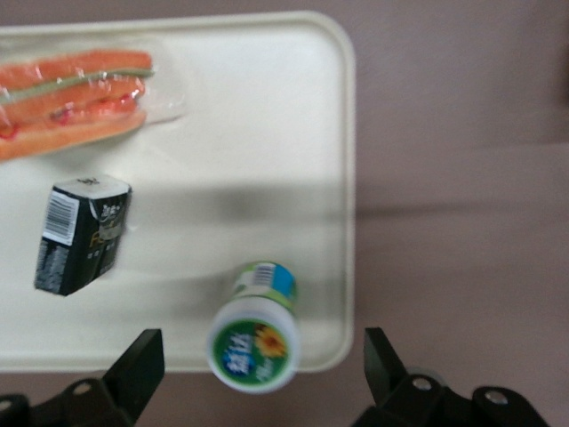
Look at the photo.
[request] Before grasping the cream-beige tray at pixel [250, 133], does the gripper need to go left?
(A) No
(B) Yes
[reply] B
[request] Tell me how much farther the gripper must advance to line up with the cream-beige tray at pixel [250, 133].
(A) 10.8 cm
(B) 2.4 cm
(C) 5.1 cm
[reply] A
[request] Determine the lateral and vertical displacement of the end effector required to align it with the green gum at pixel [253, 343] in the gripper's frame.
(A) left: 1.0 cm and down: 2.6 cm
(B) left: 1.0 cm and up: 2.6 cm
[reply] A
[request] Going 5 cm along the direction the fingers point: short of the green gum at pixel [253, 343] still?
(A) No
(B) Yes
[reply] A
